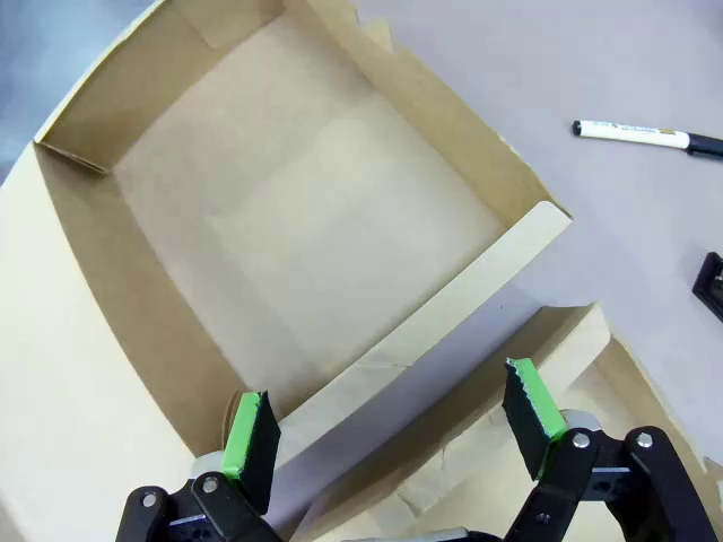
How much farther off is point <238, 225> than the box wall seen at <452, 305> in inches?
4.2
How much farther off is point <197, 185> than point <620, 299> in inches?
1.4
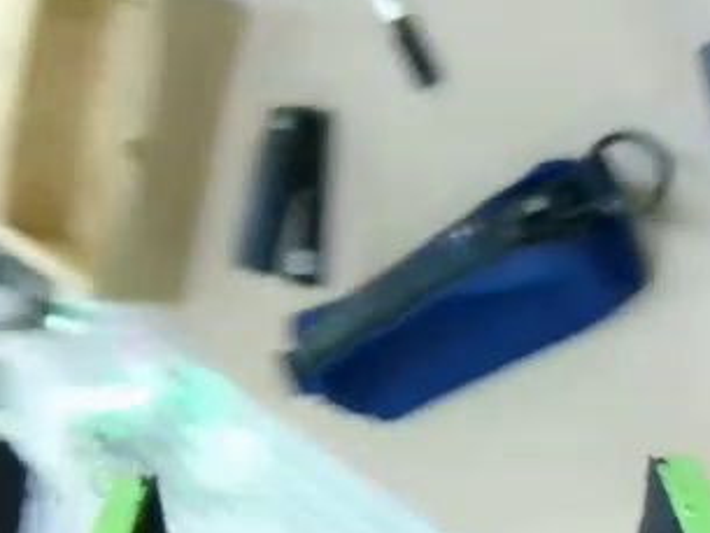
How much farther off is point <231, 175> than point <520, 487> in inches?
6.5
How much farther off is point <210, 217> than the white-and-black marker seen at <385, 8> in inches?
4.5
